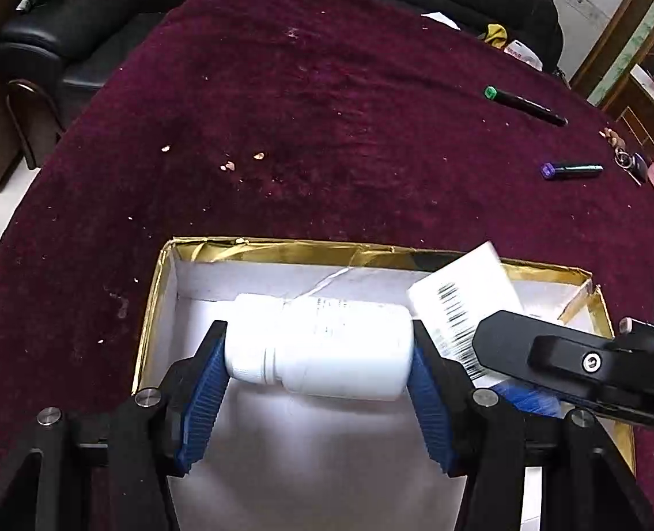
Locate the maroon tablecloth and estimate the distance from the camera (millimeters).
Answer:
[312,109], 222 millimeters

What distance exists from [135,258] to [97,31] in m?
1.011

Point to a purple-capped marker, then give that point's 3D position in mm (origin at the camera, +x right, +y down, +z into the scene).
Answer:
(571, 169), at (250, -92, 286)

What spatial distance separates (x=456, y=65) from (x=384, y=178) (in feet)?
0.789

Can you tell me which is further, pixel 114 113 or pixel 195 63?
pixel 195 63

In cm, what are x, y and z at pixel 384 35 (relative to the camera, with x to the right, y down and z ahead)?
(6.4, -24.6, 31.8)

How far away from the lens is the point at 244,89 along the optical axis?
21.3cm

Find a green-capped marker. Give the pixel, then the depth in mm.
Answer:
[525, 103], 326 mm

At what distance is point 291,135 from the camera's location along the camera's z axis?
0.668 ft

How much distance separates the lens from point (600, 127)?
0.429m

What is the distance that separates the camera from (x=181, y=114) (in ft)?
0.613

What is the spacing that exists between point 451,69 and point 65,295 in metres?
0.390

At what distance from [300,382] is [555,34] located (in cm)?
165.7

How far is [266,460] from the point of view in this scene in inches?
4.60

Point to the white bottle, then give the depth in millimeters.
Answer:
[317, 348], 102 millimeters

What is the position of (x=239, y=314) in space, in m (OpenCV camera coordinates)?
(-0.027, 0.015, 0.106)

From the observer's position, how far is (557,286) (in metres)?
0.163

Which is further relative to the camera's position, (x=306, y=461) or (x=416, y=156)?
(x=416, y=156)

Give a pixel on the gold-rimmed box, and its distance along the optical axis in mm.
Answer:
[254, 249], 119 mm

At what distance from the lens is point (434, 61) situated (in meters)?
0.320

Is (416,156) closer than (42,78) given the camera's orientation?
Yes

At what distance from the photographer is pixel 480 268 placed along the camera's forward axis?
12.5 centimetres
